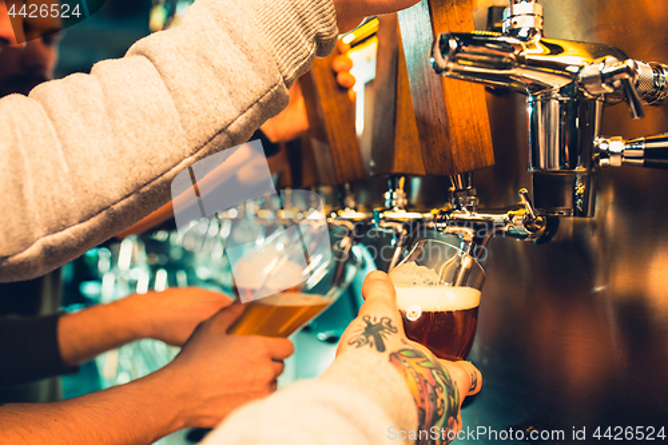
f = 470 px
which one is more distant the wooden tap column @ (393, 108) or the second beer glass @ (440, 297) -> The wooden tap column
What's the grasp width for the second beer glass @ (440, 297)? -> 80 millimetres
